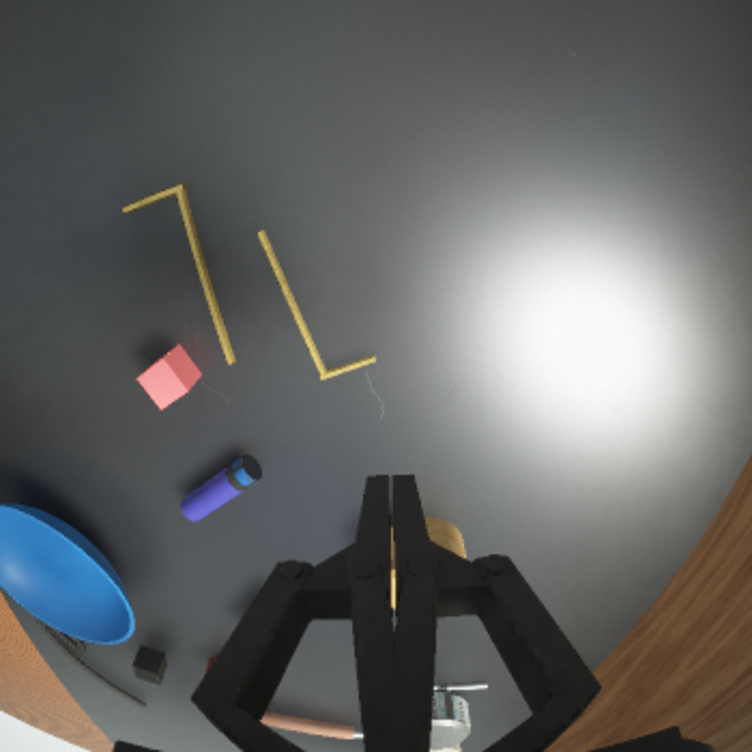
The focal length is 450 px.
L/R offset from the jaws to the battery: 0.08 meters left
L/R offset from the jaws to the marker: 0.07 meters left
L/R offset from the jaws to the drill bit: 0.07 meters right
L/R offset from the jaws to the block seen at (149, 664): 0.20 meters left
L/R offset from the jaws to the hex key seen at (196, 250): 0.08 meters left
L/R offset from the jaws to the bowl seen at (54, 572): 0.25 meters left
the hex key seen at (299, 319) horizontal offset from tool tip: 0.04 meters left
